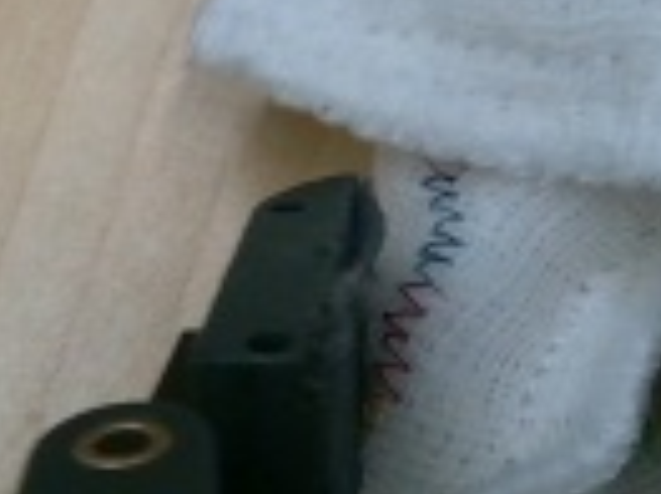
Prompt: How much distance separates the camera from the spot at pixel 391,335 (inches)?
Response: 3.7 inches or so.

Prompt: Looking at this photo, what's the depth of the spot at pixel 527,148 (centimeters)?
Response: I'd say 9.8 centimeters.

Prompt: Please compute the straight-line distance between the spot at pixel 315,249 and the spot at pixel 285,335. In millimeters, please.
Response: They're about 13 millimeters apart.

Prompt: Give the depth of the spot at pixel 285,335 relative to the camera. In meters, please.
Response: The depth is 0.076 meters.

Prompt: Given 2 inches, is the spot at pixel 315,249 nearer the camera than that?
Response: No.

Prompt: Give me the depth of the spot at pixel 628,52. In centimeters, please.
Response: The depth is 9.6 centimeters.

